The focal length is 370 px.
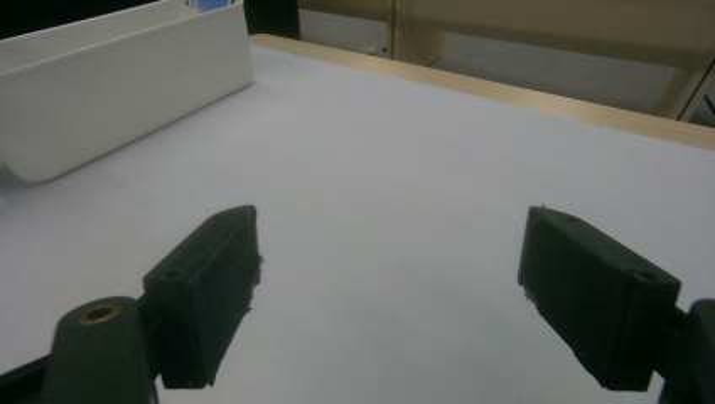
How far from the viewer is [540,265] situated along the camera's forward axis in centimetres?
8.9

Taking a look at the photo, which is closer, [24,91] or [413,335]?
[413,335]

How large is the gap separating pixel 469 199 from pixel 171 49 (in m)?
0.316

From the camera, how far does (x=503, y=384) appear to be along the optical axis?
181mm

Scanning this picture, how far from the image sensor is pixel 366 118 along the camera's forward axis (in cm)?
38.2

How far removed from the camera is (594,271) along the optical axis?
0.237ft

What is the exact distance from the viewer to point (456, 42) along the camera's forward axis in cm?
220.6

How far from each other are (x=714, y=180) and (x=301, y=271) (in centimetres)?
32.7

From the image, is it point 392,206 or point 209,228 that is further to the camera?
point 392,206

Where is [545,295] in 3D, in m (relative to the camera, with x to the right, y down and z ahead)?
(0.045, 0.023, 0.088)

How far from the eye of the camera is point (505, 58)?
81.86 inches

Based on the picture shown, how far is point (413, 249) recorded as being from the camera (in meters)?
0.249

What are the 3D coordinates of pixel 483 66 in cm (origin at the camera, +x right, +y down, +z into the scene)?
(72.0, -77.2, 208.3)

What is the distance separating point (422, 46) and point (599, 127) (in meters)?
1.741

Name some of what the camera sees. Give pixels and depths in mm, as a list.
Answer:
- tray [117,83]: 329 mm
- sheet [405,159]: 327 mm

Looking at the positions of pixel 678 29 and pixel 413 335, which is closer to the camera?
pixel 413 335

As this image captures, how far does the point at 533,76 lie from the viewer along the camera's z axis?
1.918 meters

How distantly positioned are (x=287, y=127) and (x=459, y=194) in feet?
0.622
